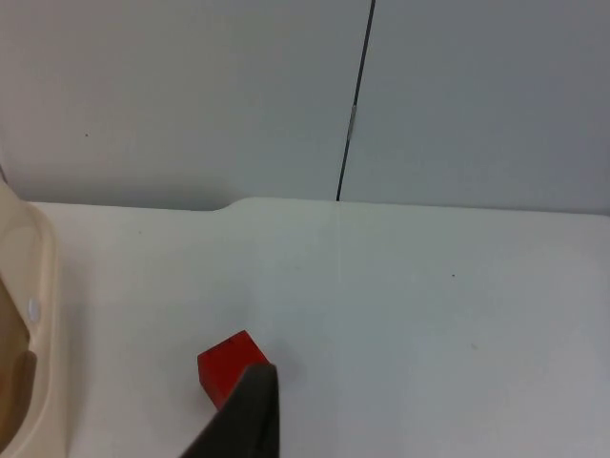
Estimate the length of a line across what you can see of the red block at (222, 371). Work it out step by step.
Actual size ≈ 6.2 cm
Edges: (203, 386), (256, 346)
Apparent size = √((256 - 203)² + (386 - 346)²) = 66 px
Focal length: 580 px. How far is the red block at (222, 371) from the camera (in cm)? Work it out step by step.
Depth = focal length · actual size / apparent size = 580 · 6.2 / 66 = 54.5 cm
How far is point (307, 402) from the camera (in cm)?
54.6
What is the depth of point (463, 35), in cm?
56.3
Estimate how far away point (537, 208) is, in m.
0.746
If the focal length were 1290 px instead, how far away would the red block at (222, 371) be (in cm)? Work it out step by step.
Depth = focal length · actual size / apparent size = 1290 · 6.2 / 66 = 121.2 cm
